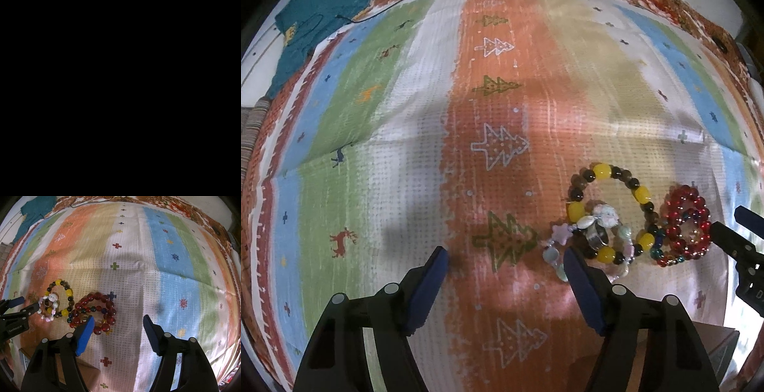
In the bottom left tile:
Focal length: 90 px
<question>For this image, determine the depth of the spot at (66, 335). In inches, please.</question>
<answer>2.8</answer>
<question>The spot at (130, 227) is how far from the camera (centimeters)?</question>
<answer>21.1</answer>
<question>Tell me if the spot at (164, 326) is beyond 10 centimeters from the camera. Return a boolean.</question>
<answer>True</answer>
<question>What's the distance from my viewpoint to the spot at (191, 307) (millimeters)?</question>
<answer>151</answer>
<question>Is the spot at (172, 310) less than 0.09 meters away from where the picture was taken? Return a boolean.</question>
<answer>False</answer>
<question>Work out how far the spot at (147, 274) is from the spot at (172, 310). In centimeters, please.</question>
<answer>8.2</answer>
